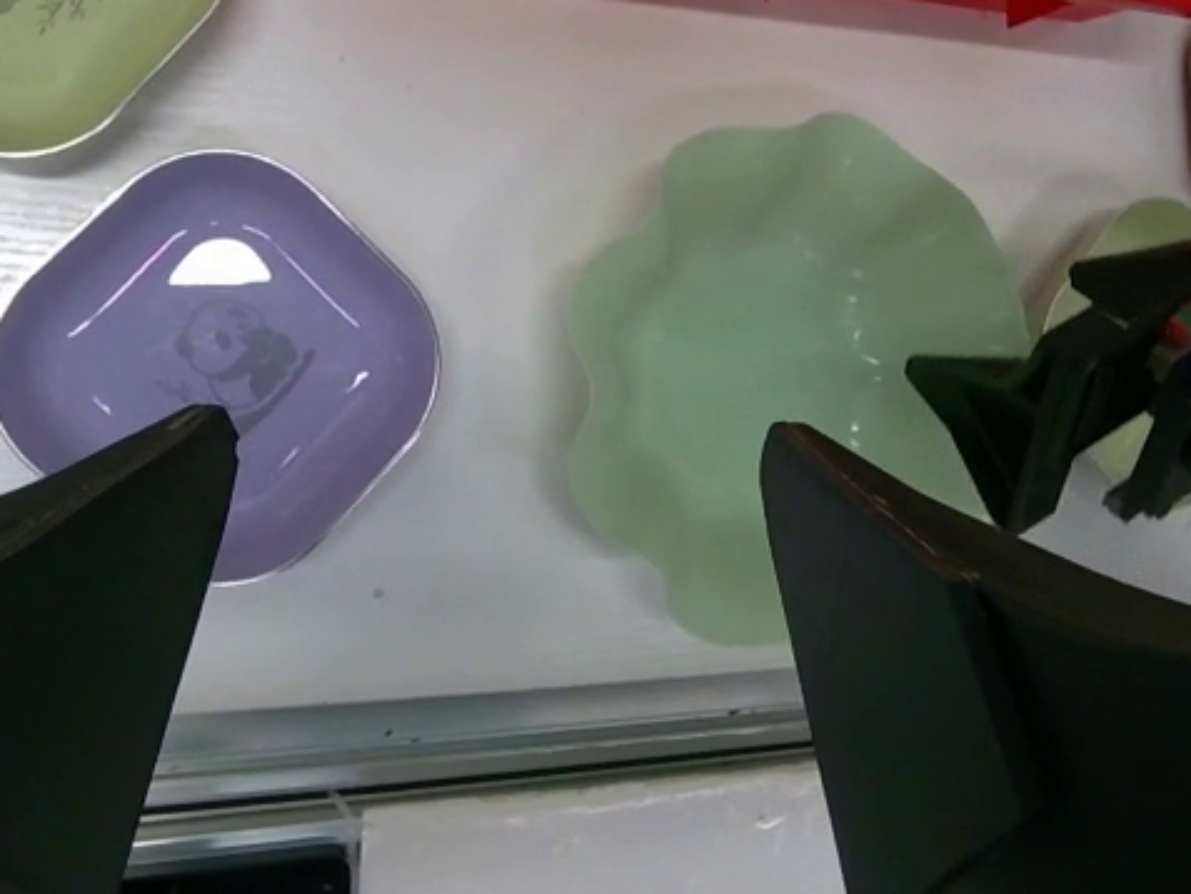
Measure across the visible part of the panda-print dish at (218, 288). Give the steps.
Physical size ≈ 14.5 cm
Edge pixels: (75, 233), (353, 502)
Size in pixels = √((353 − 75)² + (502 − 233)²) = 387 px
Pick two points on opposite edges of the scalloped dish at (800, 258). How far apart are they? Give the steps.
Physical size ≈ 22.2 cm
Edge pixels: (574, 493), (985, 228)
Size in pixels = √((985 − 574)² + (493 − 228)²) = 489 px
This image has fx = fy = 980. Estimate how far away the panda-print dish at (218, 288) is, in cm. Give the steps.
Distance from the camera = focal length × physical size ÷ size in pixels = 980 × 14.5 ÷ 387 = 36.7 cm
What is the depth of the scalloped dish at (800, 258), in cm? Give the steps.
Distance from the camera = focal length × physical size ÷ size in pixels = 980 × 22.2 ÷ 489 = 44.5 cm
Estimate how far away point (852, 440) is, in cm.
48.1
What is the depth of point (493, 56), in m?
0.433
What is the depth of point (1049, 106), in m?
0.525
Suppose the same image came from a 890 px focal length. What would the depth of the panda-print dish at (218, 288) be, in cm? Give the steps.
Distance from the camera = focal length × physical size ÷ size in pixels = 890 × 14.5 ÷ 387 = 33.3 cm
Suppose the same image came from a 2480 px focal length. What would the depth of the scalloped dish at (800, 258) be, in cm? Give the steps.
Distance from the camera = focal length × physical size ÷ size in pixels = 2480 × 22.2 ÷ 489 = 112.6 cm
